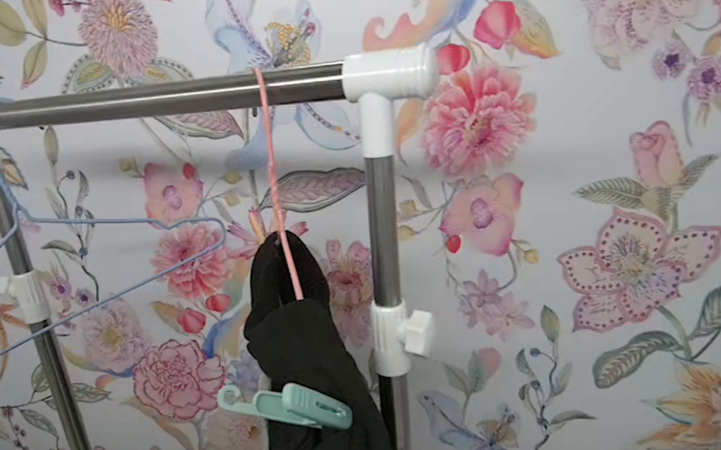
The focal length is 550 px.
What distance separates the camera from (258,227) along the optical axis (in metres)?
0.724

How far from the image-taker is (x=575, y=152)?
65.8 cm

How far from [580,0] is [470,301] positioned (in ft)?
1.099

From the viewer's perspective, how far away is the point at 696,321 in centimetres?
69.3

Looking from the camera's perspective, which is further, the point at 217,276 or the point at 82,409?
the point at 82,409

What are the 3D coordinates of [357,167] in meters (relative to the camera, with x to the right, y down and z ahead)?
(-0.008, -0.063, 0.693)

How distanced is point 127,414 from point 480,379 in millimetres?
552

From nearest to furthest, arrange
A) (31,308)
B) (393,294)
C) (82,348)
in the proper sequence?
1. (393,294)
2. (31,308)
3. (82,348)

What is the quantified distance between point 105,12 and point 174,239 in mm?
271

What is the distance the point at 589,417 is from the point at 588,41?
444 mm

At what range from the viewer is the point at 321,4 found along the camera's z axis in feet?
2.123

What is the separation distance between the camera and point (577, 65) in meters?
0.635

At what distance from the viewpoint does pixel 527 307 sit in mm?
717

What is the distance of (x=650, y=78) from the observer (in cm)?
63.0

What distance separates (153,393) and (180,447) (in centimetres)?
9.6

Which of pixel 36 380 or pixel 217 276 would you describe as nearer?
pixel 217 276

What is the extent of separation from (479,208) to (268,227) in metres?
0.268

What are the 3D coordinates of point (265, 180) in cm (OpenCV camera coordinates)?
(-12.6, -5.0, 70.9)

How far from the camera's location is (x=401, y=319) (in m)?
0.383

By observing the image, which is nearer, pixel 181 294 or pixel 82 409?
pixel 181 294

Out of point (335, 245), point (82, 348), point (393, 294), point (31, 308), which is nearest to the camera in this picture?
point (393, 294)

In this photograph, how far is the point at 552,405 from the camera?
2.467 ft

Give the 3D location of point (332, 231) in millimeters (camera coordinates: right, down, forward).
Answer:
(-40, 11, 719)
